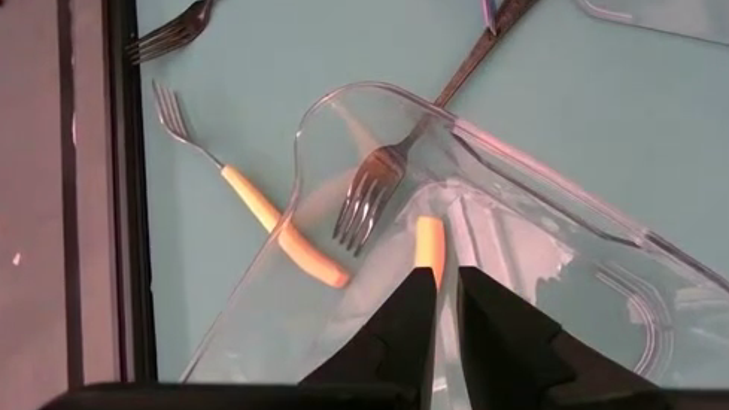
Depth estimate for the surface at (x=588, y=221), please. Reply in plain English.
The distance from the camera to the surface at (x=588, y=221) is 23.3cm.
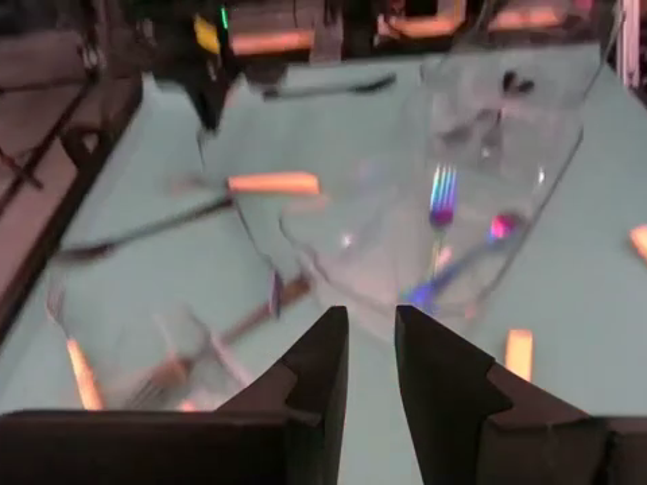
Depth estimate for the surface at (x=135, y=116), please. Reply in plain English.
The distance from the camera to the surface at (x=135, y=116) is 67.9cm.
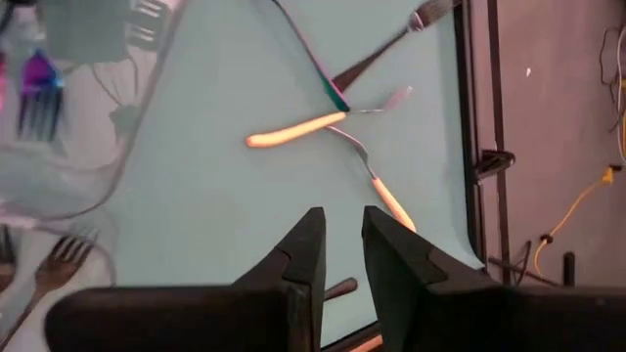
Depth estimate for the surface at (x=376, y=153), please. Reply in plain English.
The distance from the camera to the surface at (x=376, y=153) is 39.1cm.
